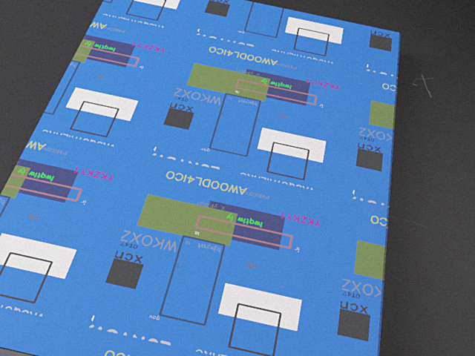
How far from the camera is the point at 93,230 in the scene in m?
0.319

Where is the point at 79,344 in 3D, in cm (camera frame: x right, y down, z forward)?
(-5.8, 6.1, 28.3)

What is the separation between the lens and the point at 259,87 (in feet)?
1.282

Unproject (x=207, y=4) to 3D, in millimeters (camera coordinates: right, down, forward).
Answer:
(-17, -97, 432)

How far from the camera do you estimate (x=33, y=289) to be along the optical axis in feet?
0.973

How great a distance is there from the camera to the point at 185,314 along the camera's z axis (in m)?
0.297

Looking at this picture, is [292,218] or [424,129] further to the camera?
[424,129]

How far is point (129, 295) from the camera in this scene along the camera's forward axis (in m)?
0.300

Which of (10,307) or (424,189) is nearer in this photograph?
(10,307)

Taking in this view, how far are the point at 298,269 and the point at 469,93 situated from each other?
17.4 cm

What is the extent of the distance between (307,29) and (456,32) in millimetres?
101

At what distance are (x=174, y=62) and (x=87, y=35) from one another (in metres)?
0.048

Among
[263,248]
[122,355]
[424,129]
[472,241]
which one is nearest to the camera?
[122,355]

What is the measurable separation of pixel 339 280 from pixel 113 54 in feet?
0.549

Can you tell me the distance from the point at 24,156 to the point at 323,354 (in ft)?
0.510

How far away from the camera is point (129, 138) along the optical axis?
35.6 centimetres

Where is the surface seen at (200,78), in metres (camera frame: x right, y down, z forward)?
(-0.019, -0.050, 0.390)

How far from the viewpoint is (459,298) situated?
1.097ft

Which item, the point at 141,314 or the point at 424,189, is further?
the point at 424,189

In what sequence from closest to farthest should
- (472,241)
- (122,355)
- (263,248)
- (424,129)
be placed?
1. (122,355)
2. (263,248)
3. (472,241)
4. (424,129)

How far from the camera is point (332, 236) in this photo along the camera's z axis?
331 millimetres

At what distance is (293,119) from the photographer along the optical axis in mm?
378

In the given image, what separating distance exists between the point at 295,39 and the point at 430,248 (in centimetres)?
13.9
